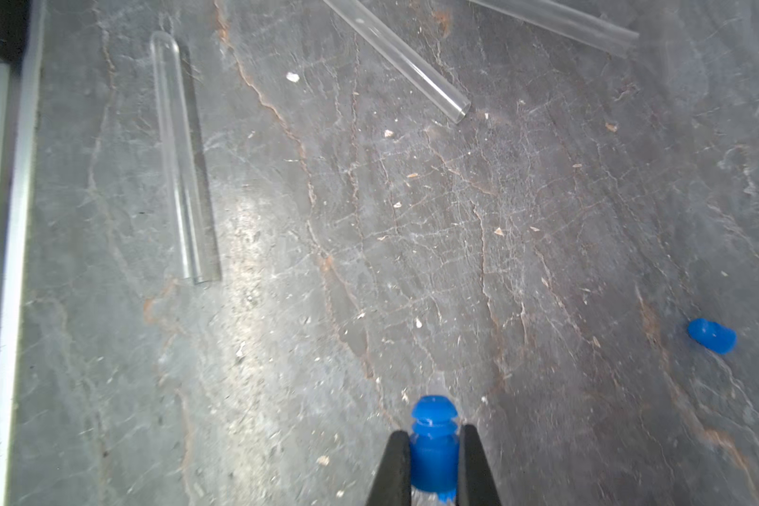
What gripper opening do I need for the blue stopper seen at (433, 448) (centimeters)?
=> 1.4cm
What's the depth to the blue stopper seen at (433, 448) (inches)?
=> 3.5in
